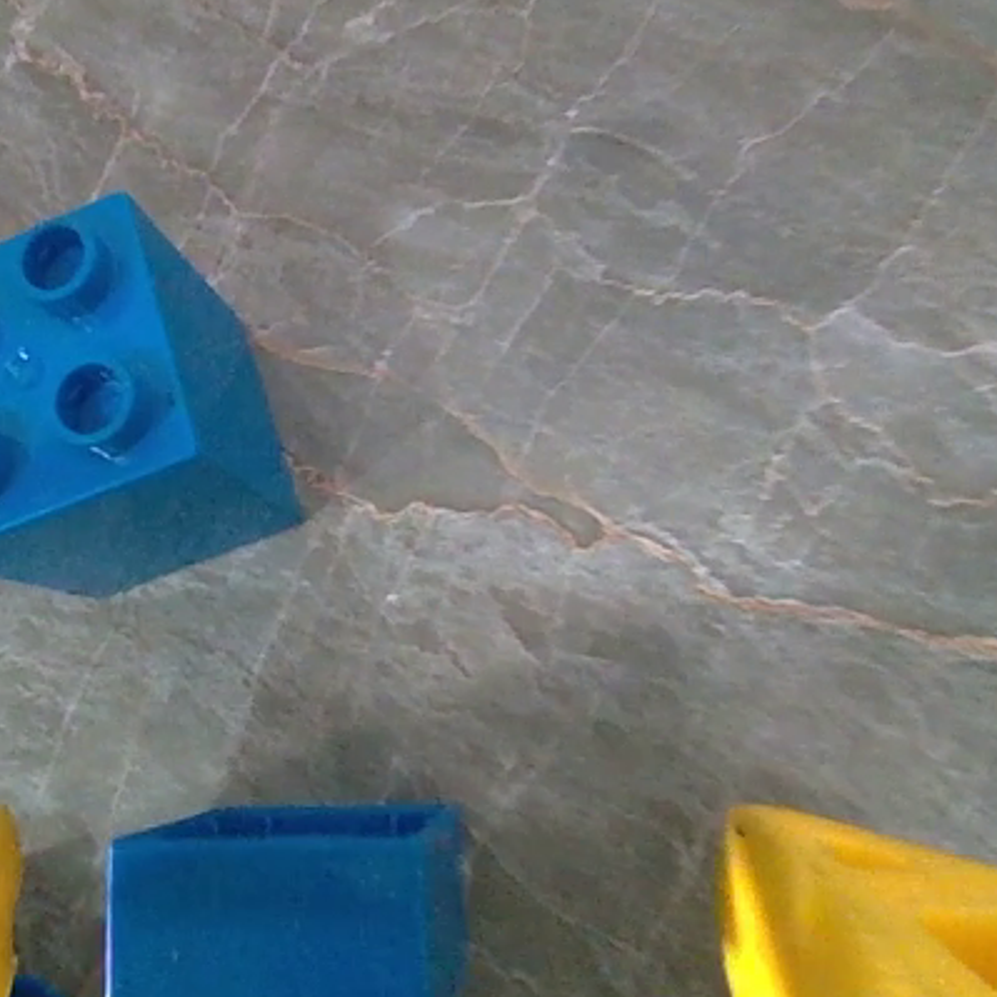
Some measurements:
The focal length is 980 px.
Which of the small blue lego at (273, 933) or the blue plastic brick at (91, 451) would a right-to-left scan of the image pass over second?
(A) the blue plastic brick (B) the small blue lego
(A)
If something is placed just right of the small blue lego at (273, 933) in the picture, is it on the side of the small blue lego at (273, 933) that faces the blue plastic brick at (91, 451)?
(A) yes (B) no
(B)
